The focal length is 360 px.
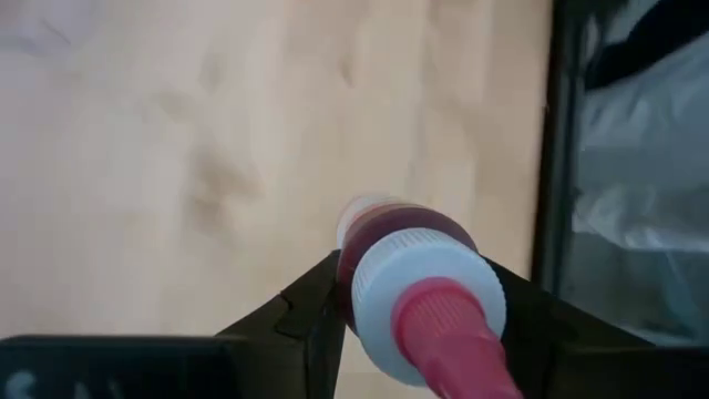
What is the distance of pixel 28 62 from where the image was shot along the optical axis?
8.61 inches

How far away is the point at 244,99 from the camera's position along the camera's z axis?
0.24 metres

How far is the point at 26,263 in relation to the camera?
209 millimetres

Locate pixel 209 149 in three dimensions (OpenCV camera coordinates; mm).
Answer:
(-95, -35, 230)

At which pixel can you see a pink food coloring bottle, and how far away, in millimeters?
(415,261), 69 millimeters

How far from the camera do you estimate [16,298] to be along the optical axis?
207 mm

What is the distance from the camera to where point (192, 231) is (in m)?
0.22

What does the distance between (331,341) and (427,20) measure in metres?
0.25

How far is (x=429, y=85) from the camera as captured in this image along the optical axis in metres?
0.26

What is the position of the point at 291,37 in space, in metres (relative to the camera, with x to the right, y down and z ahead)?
(-0.045, -0.113, 0.244)

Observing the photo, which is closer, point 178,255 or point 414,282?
point 414,282

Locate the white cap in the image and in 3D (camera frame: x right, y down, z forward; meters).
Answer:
(382, 288), at (0.005, 0.016, 0.068)

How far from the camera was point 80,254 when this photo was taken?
0.700 feet

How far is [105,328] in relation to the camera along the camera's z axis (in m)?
0.21

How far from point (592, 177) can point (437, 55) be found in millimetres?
149

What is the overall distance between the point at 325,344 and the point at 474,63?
24.9cm

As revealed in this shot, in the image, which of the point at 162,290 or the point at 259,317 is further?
the point at 162,290

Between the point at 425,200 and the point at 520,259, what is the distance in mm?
82

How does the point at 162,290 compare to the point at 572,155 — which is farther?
the point at 572,155
